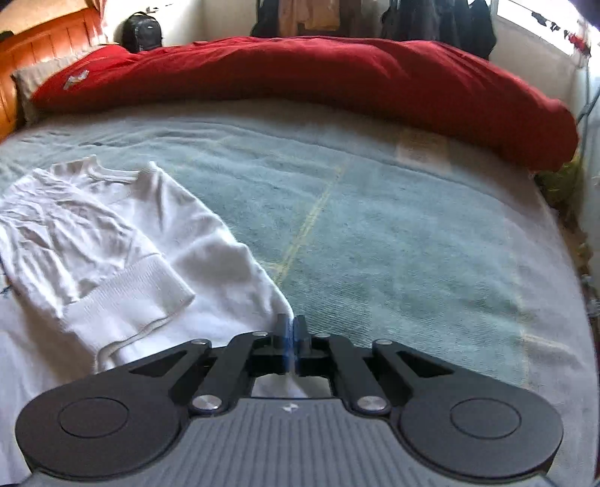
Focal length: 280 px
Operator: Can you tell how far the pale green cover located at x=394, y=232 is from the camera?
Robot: around 21.6 centimeters
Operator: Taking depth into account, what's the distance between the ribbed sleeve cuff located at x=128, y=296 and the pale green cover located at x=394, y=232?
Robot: around 20.0 centimeters
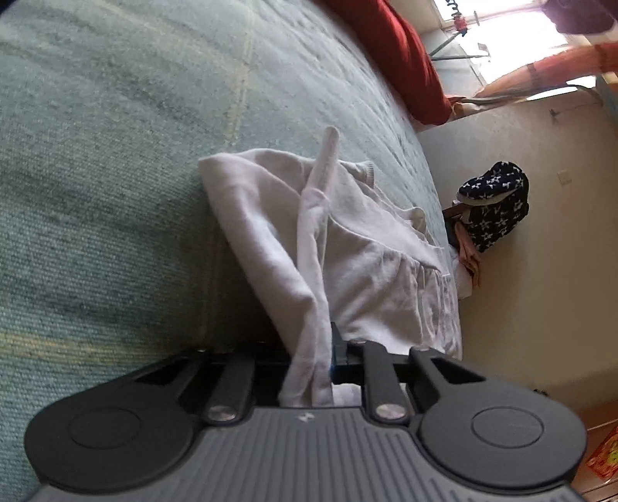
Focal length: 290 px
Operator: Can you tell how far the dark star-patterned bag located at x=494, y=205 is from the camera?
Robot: around 113.0 centimeters
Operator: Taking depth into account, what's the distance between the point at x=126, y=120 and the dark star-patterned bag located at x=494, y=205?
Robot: around 143.7 centimeters
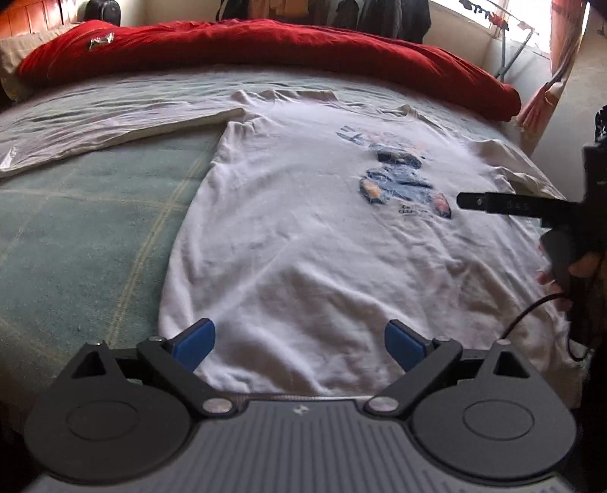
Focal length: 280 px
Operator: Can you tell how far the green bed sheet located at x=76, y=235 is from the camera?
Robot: around 18.1 centimeters
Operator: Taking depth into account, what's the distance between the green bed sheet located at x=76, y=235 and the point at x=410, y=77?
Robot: around 82.8 centimeters
